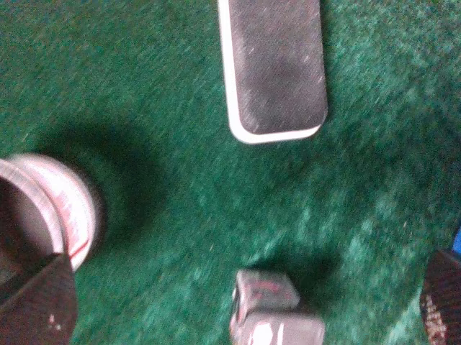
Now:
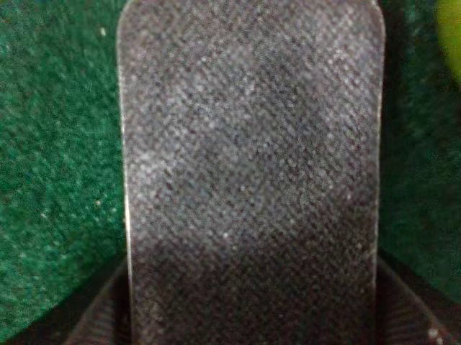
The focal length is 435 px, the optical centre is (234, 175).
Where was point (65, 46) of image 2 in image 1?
out of view
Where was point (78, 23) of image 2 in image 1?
out of view
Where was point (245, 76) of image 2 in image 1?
out of view
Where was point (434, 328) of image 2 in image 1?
on the gripper
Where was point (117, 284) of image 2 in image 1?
on the gripper
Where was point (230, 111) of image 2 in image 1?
out of view
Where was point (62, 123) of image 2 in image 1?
out of view
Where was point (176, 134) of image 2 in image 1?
out of view
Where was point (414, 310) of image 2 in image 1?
on the gripper
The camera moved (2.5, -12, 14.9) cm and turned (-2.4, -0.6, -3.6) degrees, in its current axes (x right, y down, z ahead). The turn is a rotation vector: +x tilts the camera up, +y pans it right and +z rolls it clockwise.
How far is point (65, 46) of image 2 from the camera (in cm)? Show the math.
Match in image 1: out of view, so can't triangulate
Depth by eye ≈ 12.1 cm
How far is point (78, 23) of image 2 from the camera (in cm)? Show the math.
Match in image 1: out of view, so can't triangulate
Depth by eye ≈ 12.0 cm
